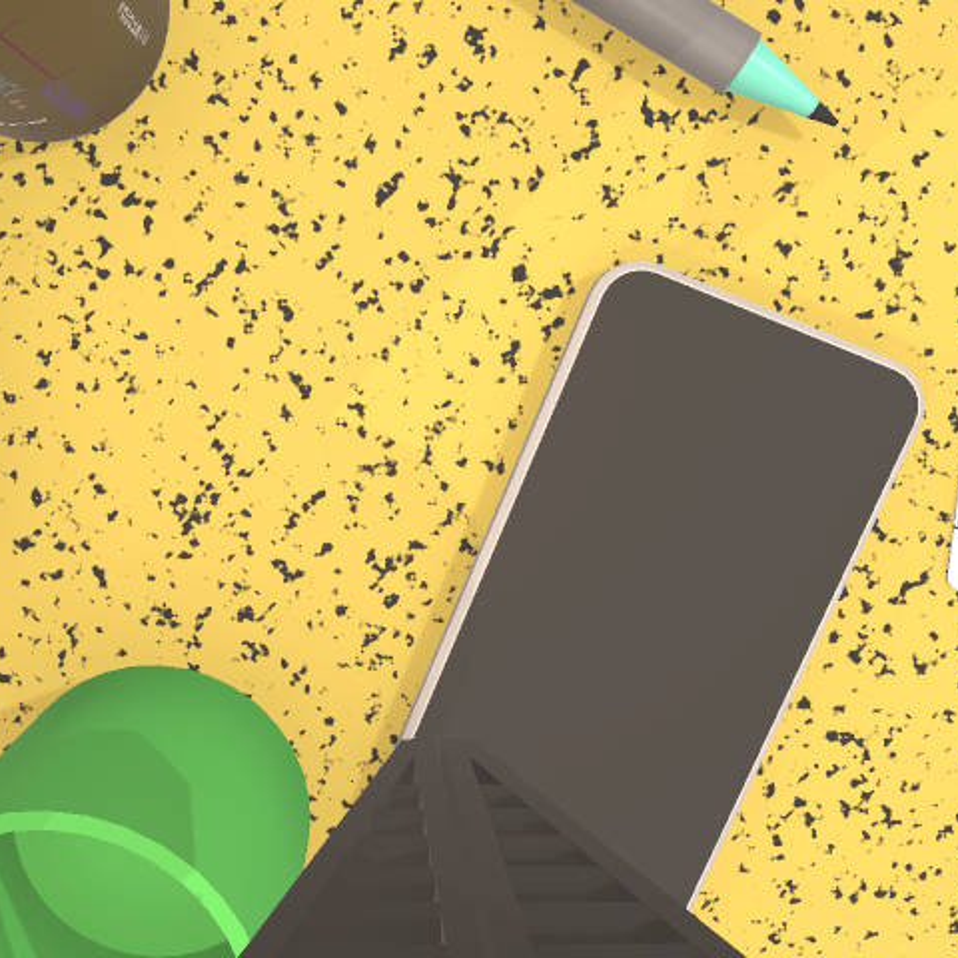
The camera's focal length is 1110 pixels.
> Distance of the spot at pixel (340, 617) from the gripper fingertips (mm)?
105 mm
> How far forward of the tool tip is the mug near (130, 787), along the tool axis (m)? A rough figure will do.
0.04 m
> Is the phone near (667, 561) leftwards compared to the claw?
No
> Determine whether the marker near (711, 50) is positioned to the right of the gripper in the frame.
Yes
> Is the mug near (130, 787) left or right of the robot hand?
Left
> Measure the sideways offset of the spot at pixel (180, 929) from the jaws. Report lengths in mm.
Left 49 mm
